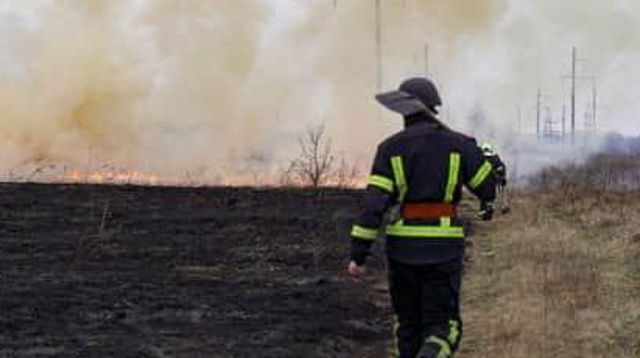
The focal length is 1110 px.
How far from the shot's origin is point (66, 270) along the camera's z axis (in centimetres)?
1343

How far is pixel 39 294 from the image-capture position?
11322 millimetres

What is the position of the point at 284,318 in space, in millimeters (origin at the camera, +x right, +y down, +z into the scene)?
(-334, 1296, 10421)

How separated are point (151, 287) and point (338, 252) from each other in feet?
14.5

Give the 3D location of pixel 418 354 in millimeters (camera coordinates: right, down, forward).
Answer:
(627, 1119, 7184)

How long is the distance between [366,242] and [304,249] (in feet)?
30.4

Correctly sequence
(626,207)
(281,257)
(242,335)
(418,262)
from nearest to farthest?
(418,262) < (242,335) < (281,257) < (626,207)

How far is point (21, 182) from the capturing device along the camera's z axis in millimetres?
29402

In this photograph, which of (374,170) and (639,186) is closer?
(374,170)

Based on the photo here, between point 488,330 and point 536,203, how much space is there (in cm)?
1655

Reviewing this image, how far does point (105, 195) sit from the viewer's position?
2582 cm

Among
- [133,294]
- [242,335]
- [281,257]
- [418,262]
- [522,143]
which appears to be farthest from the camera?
[522,143]

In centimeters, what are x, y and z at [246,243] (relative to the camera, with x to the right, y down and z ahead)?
(-112, 99, 1705)

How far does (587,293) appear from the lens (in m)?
11.7

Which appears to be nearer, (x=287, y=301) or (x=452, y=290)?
(x=452, y=290)

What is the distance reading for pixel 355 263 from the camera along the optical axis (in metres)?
7.24

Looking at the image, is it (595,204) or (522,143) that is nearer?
(595,204)

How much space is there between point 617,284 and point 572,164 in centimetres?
3341

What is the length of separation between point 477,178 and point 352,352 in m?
2.53

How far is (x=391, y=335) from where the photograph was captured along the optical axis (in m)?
10.2

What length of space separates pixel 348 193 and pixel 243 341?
19.9 meters

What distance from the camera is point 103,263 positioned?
14.2 metres

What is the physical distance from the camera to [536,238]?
684 inches
